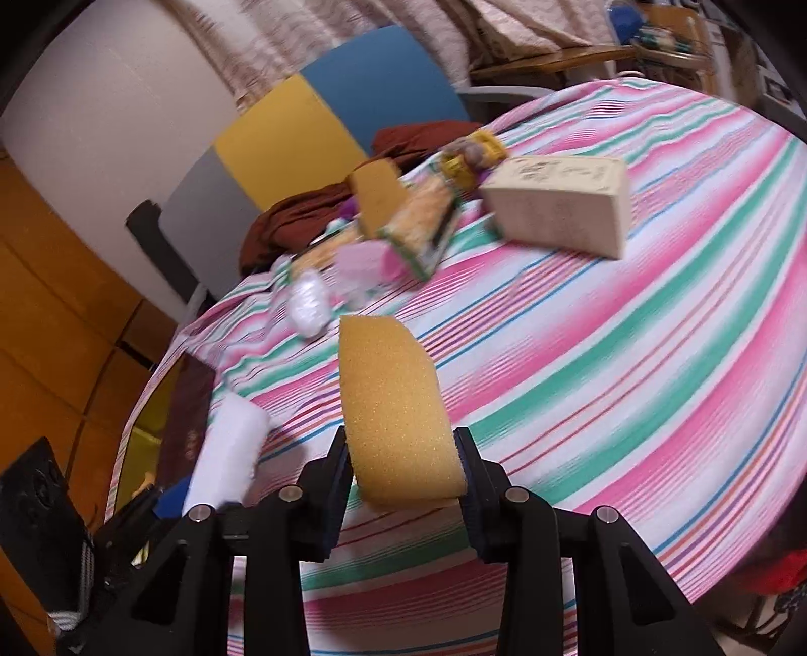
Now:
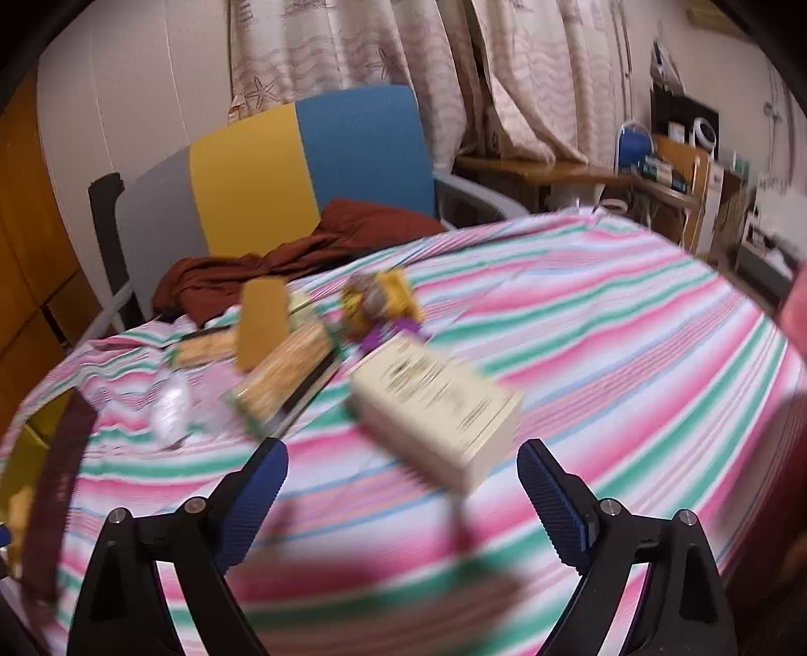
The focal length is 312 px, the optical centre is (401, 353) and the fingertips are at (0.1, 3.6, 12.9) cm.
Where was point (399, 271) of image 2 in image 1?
[483, 132]
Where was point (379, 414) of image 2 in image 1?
[524, 196]
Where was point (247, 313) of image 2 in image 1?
[365, 191]
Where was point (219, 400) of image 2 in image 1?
[362, 265]
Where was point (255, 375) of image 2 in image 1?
[397, 217]
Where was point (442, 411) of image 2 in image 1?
[575, 176]
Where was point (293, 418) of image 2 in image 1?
[441, 253]
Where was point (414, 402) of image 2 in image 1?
[549, 179]
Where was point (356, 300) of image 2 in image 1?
[457, 160]
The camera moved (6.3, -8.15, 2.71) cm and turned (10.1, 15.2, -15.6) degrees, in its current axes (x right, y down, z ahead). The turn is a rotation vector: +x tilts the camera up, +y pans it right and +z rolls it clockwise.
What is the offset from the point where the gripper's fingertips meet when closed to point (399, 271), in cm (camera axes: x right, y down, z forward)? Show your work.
Match in image 1: (483, 132)
Lens distortion: too large to triangulate
Depth: about 26.7 cm
Right of the camera: about -0.2 cm
Down from the camera: about -7.2 cm
From the fingertips = (right, down, depth) - fingertips = (-0.2, -7.2, 26.7) - (0.1, 3.6, 12.9) = (-0.3, -10.8, 13.8) cm
Is that point where the fingertips would close? no
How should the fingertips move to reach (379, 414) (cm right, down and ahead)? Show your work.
Match in image 1: (524, 196)
Lens distortion: too large to triangulate
Depth: about 18.3 cm
Right of the camera = (x - centre x) * depth / focal length = (379 - 401) * 18.3 / 312 = -1.3 cm
Down from the camera = (y - centre y) * depth / focal length = (414 - 353) * 18.3 / 312 = 3.6 cm
From the fingertips = (right, down, depth) - fingertips = (-1.3, 3.6, 18.3) - (0.1, 3.6, 12.9) = (-1.4, 0.0, 5.4) cm
Is that point where the fingertips would close? no
